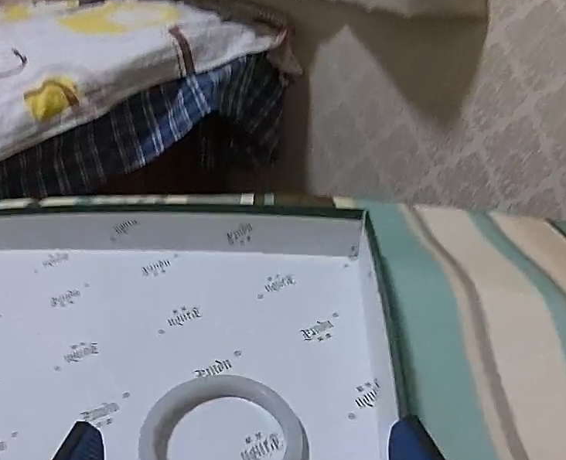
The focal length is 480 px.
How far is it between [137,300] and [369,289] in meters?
0.131

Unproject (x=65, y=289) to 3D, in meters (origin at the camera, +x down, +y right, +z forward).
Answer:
(0.033, -0.132, 0.265)

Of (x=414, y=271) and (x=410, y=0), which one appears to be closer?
(x=414, y=271)

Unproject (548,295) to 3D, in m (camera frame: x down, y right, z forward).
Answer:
(0.037, 0.178, 0.277)

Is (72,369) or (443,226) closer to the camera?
(72,369)

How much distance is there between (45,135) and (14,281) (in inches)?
16.84

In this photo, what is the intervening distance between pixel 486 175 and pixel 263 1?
0.542 meters

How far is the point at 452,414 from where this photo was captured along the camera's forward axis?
207mm

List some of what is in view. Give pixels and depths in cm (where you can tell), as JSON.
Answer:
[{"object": "bangle", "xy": [224, 449]}, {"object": "lid", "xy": [143, 219], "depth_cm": 28.7}]

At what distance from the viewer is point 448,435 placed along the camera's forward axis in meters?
0.196

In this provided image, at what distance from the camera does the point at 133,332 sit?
9.41 inches

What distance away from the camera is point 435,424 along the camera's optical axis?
202mm

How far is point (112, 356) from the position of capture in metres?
0.224

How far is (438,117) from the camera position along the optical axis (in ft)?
2.431

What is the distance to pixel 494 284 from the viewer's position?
0.285m

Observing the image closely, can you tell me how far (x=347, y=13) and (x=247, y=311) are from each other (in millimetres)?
684

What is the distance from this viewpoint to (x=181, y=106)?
29.43 inches

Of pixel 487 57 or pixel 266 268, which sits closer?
pixel 266 268
